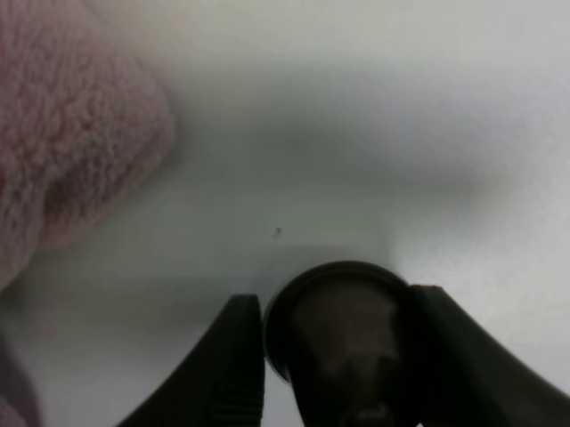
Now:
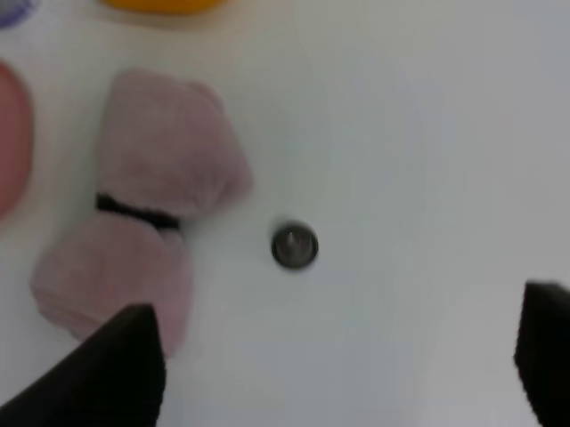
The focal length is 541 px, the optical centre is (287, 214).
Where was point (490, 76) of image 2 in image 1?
out of view
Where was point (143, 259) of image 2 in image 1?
out of view
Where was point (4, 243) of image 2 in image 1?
out of view
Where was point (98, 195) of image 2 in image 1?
out of view
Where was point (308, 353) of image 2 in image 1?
out of view
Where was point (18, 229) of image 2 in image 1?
out of view
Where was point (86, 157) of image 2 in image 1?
out of view
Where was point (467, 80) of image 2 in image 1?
out of view
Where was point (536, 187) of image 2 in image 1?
out of view
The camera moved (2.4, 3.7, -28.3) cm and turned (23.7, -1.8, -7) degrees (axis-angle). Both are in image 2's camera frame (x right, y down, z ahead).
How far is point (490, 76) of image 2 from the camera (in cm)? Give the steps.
Same point in image 1: out of view, so can't triangulate
Estimated depth ≈ 43.8 cm
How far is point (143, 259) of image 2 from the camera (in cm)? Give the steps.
Same point in image 1: out of view, so can't triangulate
Estimated depth ≈ 33.9 cm
